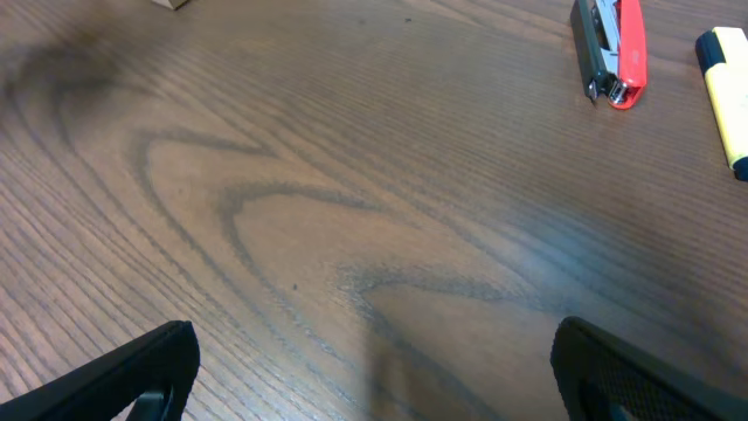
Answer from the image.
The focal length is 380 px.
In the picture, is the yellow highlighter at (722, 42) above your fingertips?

yep

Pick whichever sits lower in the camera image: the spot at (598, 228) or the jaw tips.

the jaw tips

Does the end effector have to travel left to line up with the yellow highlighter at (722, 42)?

nope

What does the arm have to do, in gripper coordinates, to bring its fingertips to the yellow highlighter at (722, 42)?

right: 0.224 m, up: 0.068 m, forward: 0.193 m

